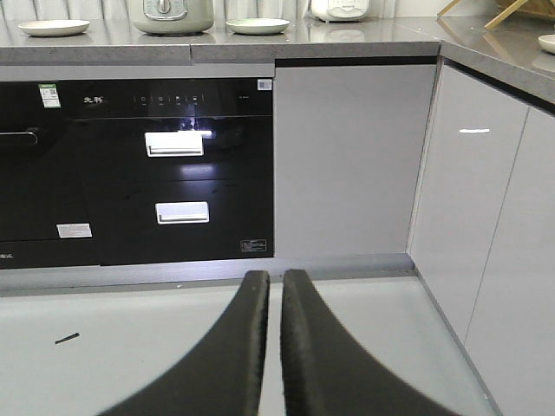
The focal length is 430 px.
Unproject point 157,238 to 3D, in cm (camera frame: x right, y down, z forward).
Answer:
(-39.7, 14.1, 144.0)

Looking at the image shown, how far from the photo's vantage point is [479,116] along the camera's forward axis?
1.018 meters

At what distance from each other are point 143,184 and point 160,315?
1.431ft

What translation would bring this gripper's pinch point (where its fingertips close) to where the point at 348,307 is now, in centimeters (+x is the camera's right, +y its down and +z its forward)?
(23.1, 33.3, 129.9)

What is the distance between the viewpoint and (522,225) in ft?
2.851

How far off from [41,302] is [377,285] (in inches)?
45.11

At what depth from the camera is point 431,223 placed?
1.312 meters

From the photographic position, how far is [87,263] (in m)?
1.468

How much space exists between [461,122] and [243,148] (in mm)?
605

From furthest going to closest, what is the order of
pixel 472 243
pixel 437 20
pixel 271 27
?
pixel 437 20 → pixel 271 27 → pixel 472 243

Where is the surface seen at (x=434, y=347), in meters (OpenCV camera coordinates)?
(0.456, 0.439, 1.265)

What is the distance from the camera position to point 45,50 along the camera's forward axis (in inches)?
44.24

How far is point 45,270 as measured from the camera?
1481 millimetres

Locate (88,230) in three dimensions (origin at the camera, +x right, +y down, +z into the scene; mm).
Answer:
(-606, 111, 1404)

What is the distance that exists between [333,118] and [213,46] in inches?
15.50

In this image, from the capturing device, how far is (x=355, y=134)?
1304mm

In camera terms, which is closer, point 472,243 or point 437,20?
point 472,243

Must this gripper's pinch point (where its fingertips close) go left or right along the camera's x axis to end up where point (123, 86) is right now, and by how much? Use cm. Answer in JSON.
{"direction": "left", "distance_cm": 42.0}

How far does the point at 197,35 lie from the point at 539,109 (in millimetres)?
913

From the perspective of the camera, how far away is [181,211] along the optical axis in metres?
1.396

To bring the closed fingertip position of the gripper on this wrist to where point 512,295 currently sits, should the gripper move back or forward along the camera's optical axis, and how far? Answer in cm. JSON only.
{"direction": "forward", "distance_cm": 79.1}

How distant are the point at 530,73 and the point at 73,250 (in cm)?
136.6

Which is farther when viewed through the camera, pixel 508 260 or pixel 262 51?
pixel 262 51

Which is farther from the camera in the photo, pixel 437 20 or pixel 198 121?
pixel 437 20

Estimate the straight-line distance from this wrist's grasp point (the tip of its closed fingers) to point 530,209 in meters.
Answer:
0.870

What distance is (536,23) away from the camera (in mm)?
1450

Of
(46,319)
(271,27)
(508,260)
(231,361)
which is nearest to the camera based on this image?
(231,361)
